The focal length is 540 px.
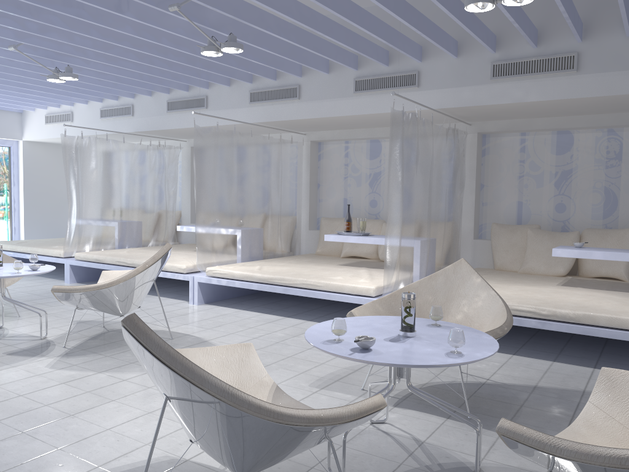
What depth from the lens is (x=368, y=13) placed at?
4.31 m

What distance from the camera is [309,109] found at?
236 inches

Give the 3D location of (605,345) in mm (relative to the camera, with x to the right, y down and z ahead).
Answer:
(2330, 872, 4355)

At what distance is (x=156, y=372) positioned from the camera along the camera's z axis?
5.53 feet

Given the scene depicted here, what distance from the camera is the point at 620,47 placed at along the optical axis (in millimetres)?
4353

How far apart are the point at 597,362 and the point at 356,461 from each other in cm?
238

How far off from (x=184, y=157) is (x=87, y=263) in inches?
99.5

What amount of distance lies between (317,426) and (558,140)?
5.09 meters

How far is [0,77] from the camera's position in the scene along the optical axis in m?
6.35

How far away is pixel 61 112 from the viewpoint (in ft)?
27.6

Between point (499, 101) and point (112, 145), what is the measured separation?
4.99 m

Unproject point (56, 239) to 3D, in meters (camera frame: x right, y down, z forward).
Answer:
(-4.07, 0.05, 8.60)

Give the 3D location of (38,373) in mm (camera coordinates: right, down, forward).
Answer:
(-1723, 860, 3398)

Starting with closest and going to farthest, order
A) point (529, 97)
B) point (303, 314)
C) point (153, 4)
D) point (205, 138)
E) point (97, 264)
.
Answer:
point (153, 4)
point (529, 97)
point (303, 314)
point (205, 138)
point (97, 264)

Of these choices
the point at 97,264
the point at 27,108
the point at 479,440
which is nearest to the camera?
the point at 479,440

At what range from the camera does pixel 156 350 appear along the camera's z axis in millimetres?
1621

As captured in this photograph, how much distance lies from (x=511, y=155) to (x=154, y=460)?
5002mm

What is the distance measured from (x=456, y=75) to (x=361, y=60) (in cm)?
103

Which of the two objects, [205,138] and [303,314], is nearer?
[303,314]

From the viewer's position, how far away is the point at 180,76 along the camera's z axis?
6379 mm

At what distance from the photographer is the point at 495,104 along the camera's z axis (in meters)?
4.92

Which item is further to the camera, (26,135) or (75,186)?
(26,135)

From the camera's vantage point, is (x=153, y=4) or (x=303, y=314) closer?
(x=153, y=4)
